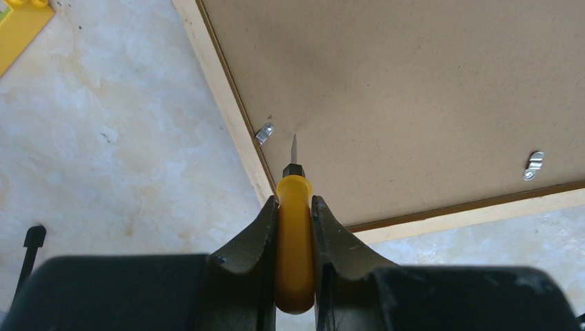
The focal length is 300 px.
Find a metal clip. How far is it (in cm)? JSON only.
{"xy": [534, 162], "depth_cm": 21.3}
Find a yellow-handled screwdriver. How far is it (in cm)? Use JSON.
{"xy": [293, 282], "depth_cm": 9.8}
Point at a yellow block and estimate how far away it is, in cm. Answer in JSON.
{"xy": [27, 14], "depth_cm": 20.0}
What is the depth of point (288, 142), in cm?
23.0
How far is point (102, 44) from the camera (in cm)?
22.3
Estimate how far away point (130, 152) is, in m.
0.261
